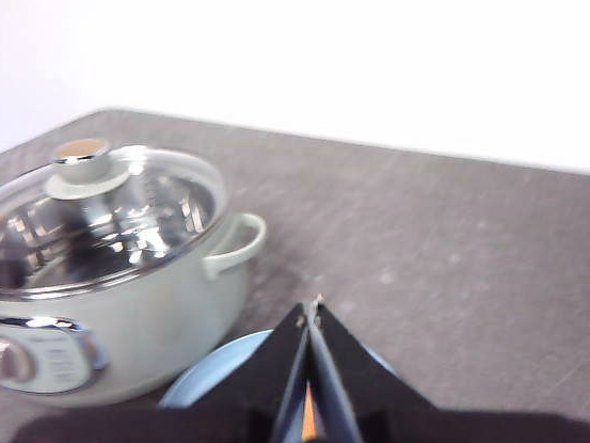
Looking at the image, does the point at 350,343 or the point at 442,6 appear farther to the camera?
the point at 442,6

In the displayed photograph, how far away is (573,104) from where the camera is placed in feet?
2.200

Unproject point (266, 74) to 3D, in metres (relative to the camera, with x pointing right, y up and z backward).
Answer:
(-0.052, 0.267, -0.874)

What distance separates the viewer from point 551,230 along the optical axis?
587mm

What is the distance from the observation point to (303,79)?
846 mm

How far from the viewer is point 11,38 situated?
1091 mm

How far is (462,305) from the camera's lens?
1.606 feet

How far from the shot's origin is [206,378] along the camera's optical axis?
415 millimetres

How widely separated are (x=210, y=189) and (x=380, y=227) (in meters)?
0.258

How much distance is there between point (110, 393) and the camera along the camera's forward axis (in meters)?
0.382

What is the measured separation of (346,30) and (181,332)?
0.569 meters

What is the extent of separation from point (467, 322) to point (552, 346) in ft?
0.246

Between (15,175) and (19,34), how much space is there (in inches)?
17.04

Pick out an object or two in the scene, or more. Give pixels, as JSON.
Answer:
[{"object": "plate", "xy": [210, 378]}, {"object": "steamer", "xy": [99, 278]}]

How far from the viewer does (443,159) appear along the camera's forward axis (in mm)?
766

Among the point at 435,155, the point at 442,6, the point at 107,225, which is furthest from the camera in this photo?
the point at 435,155

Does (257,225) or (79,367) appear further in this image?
(257,225)

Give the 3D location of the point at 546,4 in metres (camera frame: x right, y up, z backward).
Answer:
(0.329, 0.283, -0.622)
